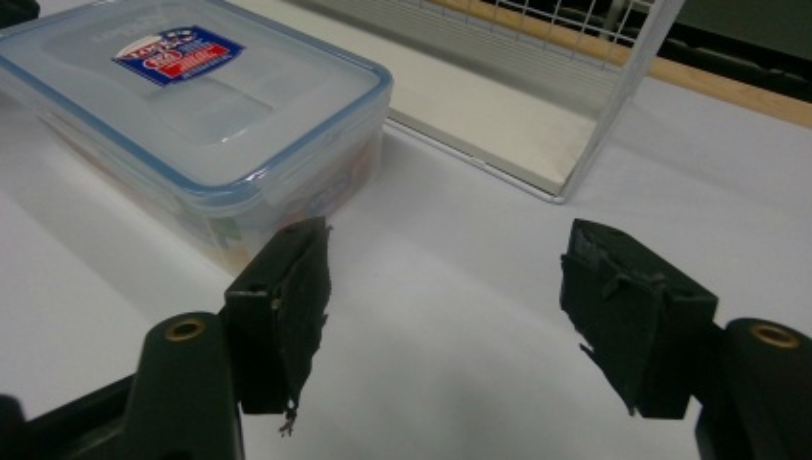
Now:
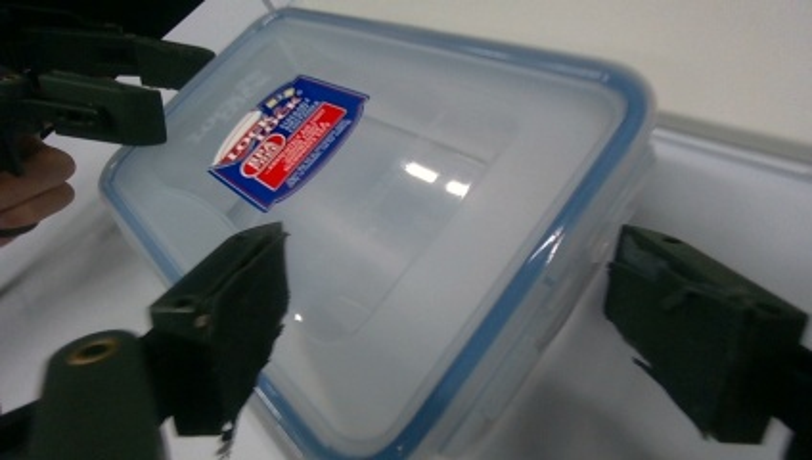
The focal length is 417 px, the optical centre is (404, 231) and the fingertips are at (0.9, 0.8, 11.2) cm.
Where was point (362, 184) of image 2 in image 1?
[235, 86]
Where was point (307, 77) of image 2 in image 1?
[201, 28]
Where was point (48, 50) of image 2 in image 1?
out of view
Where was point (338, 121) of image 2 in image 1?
[222, 54]
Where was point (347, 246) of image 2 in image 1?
[221, 110]
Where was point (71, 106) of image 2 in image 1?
out of view
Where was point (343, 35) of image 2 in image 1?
[231, 14]
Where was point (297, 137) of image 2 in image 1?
[191, 55]
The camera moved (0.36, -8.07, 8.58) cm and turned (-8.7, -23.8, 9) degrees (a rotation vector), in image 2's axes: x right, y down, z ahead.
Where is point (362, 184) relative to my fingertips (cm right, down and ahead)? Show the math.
Match in image 1: (235, 86)
Lens distortion: small
Corrected for the turn = (235, 86) rotated by (8.7, 23.8, -9) degrees = (387, 41)
Shift in y = 41 − 184 = -143 px
Pixels from centre = 41 − 231 = -190 px
Depth = (focal length × move down − pixels from centre × move ahead) ÷ shift = (417 × (-8.07) − (-190) × 8.58) ÷ (-143) = (-3365.19 − (-1630.2)) ÷ (-143) = -1734.99 ÷ (-143) = 12.1 cm
Right of the camera = (x − centre x) × depth ÷ focal length = (362 − 404) × 12.1 ÷ 417 = -1.2 cm
Down from the camera = (y − centre y) × depth ÷ focal length = (184 − 231) × 12.1 ÷ 417 = -1.4 cm
From the fingertips = (right, down, depth) − fingertips = (-1.2, -1.4, 12.1) − (0.9, 0.8, 11.2) = (-2.1, -2.2, 0.9) cm
Would closing now pinch that exact spot? no
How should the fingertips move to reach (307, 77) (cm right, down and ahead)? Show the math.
Match in image 1: (201, 28)
Lens distortion: small
Corrected for the turn = (201, 28) rotated by (8.7, 23.8, -9) degrees = (348, -6)
Shift in y = -6 − 77 = -83 px
Pixels from centre = -6 − 231 = -237 px
Depth = (focal length × move down − pixels from centre × move ahead) ÷ shift = (417 × (-8.07) − (-237) × 8.58) ÷ (-83) = (-3365.19 − (-2033.46)) ÷ (-83) = -1331.73 ÷ (-83) = 16.0 cm
Right of the camera = (x − centre x) × depth ÷ focal length = (307 − 404) × 16.0 ÷ 417 = -3.7 cm
Down from the camera = (y − centre y) × depth ÷ focal length = (77 − 231) × 16.0 ÷ 417 = -5.9 cm
From the fingertips = (right, down, depth) − fingertips = (-3.7, -5.9, 16.0) − (0.9, 0.8, 11.2) = (-4.6, -6.7, 4.8) cm
Would closing now pinch that exact spot? no
